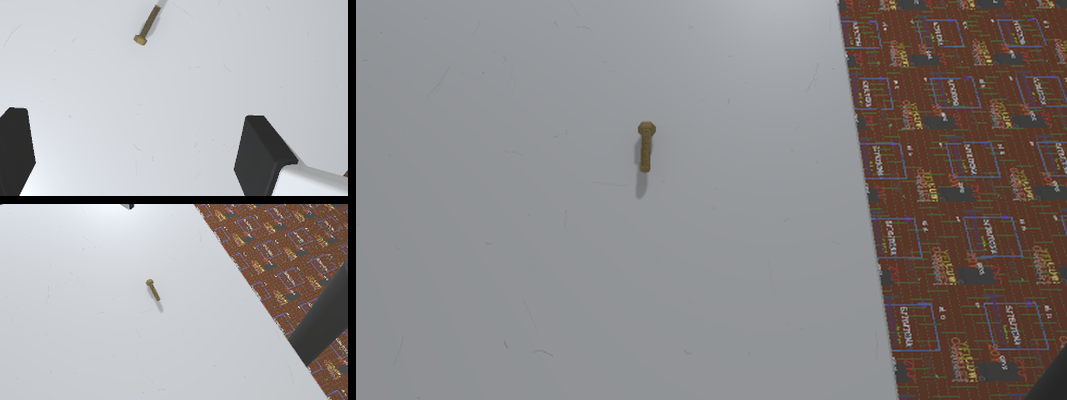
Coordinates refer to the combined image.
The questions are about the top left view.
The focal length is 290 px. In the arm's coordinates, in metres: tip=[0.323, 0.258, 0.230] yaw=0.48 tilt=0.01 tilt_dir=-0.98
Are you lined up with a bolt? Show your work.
Bolt: pixel (146, 27)
Where the gripper would land: (139, 23)
Gap right in the picture ≈ 0.008 m
Gap up in the picture ≈ -0.002 m
Picture right, in the arm's axes = (cos(yaw), sin(yaw)) = (cos(0.48), sin(0.48)) = (0.887, 0.462)
Picture up, in the arm's axes = (-sin(yaw), cos(yaw)) = (-0.462, 0.887)
Move = gap right × picture right + gap up × picture up = 0.008 × (0.887, 0.462) + (-0.002) × (-0.462, 0.887) = (0.008, 0.002) m
Goal = tip + move = (0.323, 0.258) + (0.008, 0.002) = (0.331, 0.260) m
Distance to move = √(0.008² + 0.002²) = 0.008 m
Lined up (within 0.02 m)? 0.008 < 0.02, so yes
